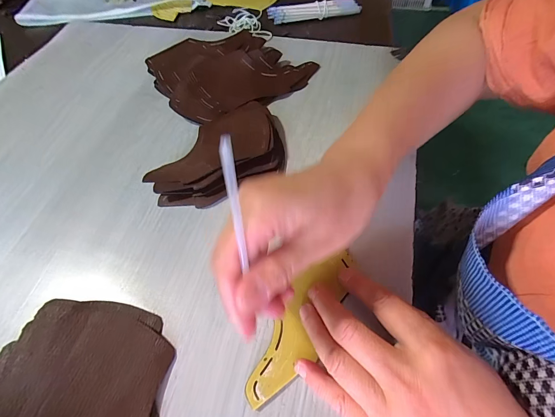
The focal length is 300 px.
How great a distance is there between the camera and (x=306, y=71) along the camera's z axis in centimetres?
40.9

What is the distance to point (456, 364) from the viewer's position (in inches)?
6.76

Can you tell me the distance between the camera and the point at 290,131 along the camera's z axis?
0.351 metres

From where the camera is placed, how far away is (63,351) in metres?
0.220

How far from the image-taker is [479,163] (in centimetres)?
114.9

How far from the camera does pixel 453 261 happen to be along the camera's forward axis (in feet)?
1.225

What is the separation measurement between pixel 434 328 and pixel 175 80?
0.370 meters

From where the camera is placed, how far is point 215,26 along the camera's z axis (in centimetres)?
50.2

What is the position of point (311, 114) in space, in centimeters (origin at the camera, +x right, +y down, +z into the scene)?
(4.1, -11.3, 36.6)

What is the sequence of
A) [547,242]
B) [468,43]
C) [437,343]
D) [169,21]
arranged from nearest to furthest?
[437,343] → [547,242] → [468,43] → [169,21]

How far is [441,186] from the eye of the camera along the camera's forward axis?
118.8 cm

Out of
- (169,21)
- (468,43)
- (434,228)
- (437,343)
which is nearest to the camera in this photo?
(437,343)

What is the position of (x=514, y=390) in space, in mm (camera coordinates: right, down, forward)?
(154, 118, 198)

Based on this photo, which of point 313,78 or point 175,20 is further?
point 175,20

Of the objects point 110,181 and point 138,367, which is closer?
point 138,367

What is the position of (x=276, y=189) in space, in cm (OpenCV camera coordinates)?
(0.0, -1.0, 16.6)

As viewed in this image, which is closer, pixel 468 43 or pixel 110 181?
pixel 468 43

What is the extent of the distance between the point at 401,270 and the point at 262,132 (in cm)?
19.3

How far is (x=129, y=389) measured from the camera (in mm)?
213

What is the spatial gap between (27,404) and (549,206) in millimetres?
380

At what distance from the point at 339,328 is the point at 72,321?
0.200 m

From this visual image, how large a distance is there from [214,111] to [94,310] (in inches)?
8.88

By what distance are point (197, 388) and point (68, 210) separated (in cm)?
22.5
